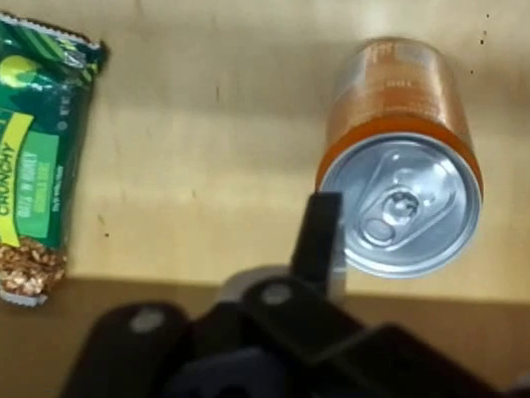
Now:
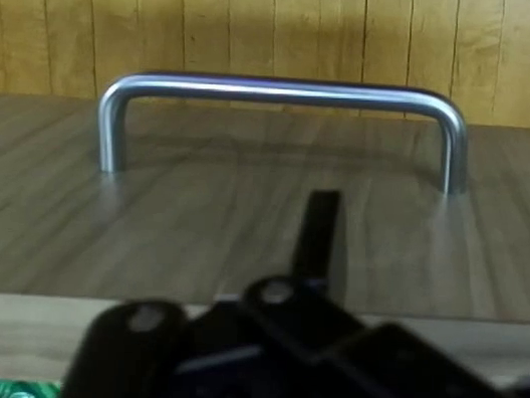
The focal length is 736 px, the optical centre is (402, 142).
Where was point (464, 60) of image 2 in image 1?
out of view
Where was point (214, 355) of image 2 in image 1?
on the gripper
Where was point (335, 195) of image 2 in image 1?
on the gripper
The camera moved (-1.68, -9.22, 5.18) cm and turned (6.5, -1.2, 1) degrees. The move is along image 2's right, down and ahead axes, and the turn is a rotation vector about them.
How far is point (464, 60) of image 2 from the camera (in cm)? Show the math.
Same point in image 1: out of view, so can't triangulate
Depth ≈ 92.4 cm
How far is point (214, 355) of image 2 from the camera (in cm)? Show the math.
Same point in image 1: it moves with the camera, so can't triangulate
Depth ≈ 11.2 cm
